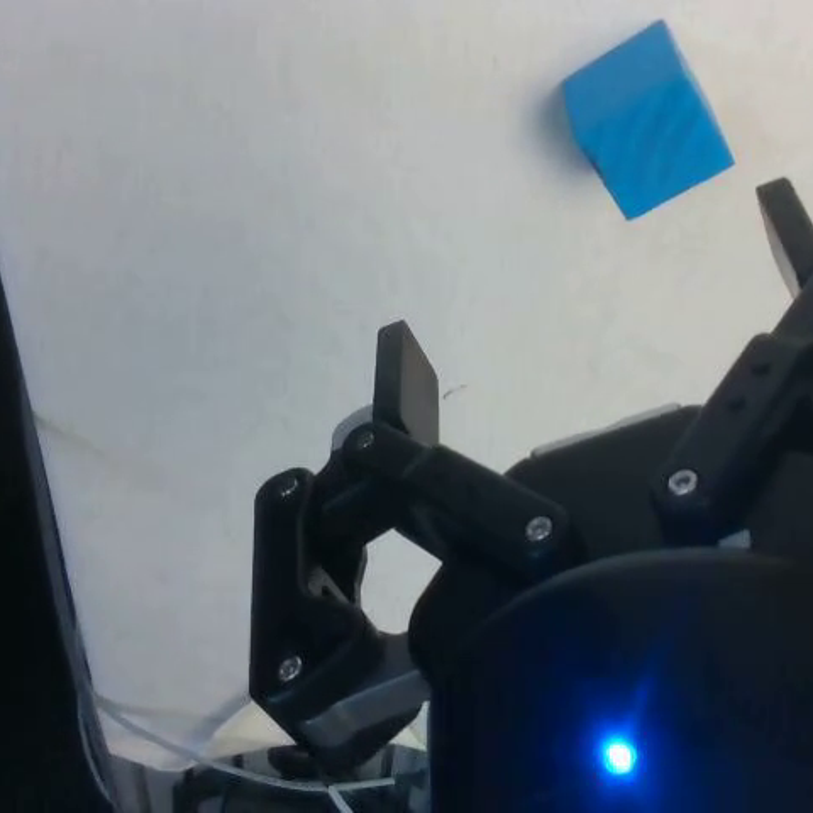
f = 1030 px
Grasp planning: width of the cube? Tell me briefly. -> 5.0 centimetres
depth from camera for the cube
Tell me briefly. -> 40.8 centimetres, roughly.
